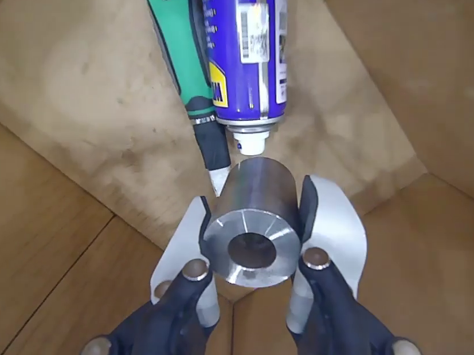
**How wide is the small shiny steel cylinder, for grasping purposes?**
3.3 centimetres.

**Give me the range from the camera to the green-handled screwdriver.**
15.9 centimetres.

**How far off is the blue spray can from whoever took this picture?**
14.2 centimetres.

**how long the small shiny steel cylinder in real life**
5.7 centimetres.

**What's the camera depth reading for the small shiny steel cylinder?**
10.4 centimetres.

